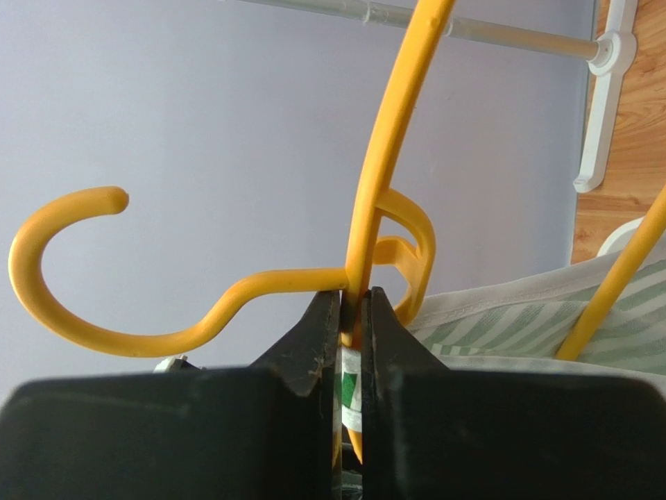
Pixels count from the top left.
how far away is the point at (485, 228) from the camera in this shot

About 725 mm.

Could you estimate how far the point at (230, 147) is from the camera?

About 661 mm.

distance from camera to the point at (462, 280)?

About 727 mm.

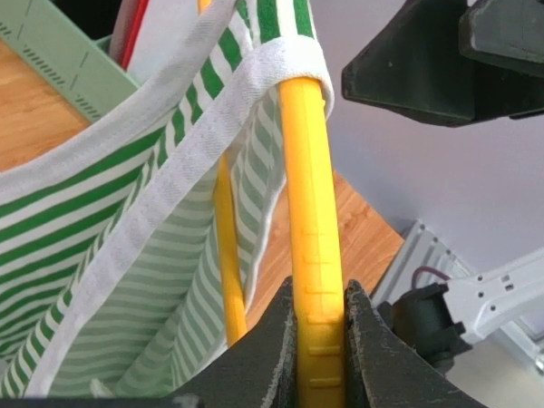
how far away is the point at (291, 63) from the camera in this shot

About 136 mm.

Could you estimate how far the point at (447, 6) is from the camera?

About 258 mm.

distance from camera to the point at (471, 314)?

About 586 mm.

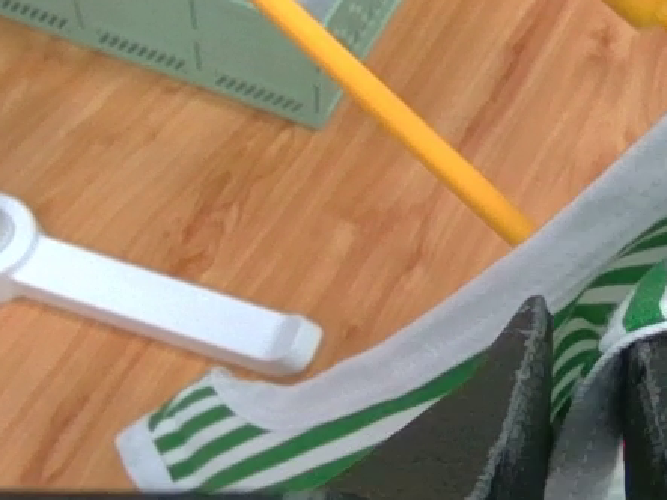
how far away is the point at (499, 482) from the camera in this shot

About 85 mm.

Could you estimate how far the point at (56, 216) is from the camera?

About 617 mm.

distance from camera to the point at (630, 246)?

About 148 mm.

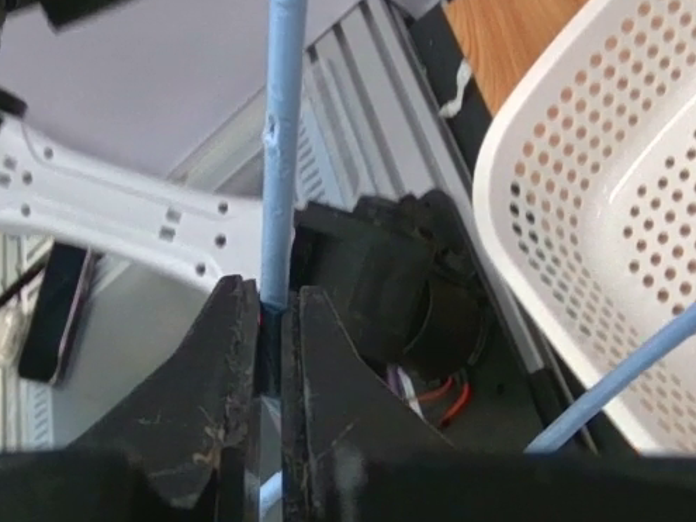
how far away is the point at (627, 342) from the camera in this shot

About 460 mm.

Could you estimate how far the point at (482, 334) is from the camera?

About 545 mm.

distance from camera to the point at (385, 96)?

About 693 mm.

